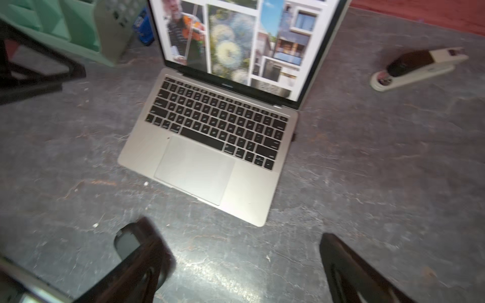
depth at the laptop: 28.7 centimetres
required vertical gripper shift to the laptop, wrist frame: Up: 9.6 centimetres
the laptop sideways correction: Right: 0.7 centimetres
